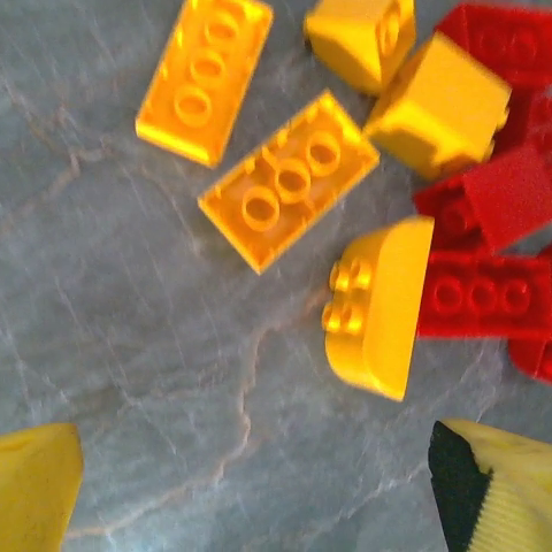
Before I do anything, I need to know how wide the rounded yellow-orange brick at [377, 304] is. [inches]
It measures about 1.3 in.
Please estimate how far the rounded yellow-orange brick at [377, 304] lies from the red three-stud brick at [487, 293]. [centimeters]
About 5.8 cm, straight-line.
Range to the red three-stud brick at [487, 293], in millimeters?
About 179 mm.
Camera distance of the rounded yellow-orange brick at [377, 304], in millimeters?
I'd say 153 mm.
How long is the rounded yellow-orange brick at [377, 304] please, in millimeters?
Estimated 58 mm.
